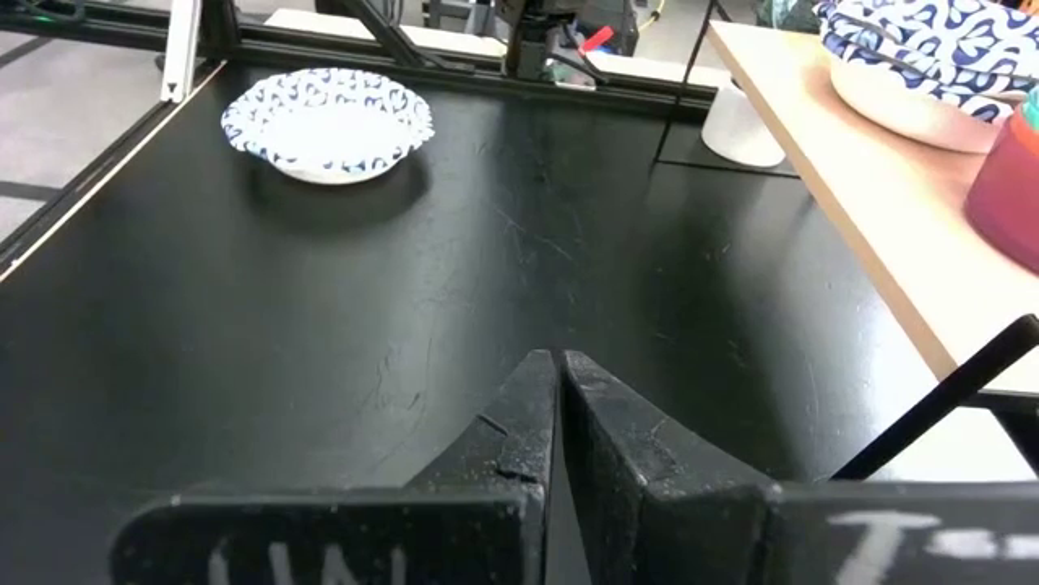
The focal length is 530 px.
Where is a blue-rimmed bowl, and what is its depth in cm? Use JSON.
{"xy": [333, 122], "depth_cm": 54.1}
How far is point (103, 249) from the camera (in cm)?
39.0
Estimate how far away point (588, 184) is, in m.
0.54
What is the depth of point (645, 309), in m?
0.41
